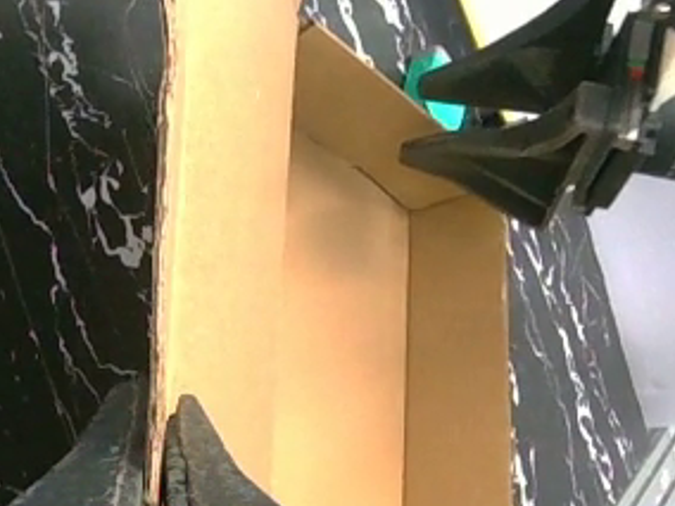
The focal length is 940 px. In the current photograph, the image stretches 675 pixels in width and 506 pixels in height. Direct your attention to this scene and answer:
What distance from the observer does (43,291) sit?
0.34m

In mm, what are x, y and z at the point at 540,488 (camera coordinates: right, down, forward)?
(137, 162, 667)

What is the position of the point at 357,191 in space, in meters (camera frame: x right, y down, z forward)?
(0.010, -0.034, 0.537)

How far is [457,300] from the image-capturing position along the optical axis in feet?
1.79

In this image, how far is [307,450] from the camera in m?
0.45

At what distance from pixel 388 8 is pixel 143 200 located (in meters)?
0.28

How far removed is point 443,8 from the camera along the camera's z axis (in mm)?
687

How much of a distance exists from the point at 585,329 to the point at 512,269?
130 millimetres

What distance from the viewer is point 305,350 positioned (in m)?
0.47

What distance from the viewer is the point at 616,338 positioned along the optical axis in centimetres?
84.2

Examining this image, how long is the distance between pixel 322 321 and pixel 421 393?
8.5cm

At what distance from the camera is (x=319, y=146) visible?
0.51 meters

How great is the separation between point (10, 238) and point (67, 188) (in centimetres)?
3.8

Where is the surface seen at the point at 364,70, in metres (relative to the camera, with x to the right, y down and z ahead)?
(0.011, -0.087, 0.460)

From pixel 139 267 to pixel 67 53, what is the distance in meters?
0.09

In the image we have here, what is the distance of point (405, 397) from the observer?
53.6 centimetres

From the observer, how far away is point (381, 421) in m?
0.51

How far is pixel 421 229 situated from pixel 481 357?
0.09 metres
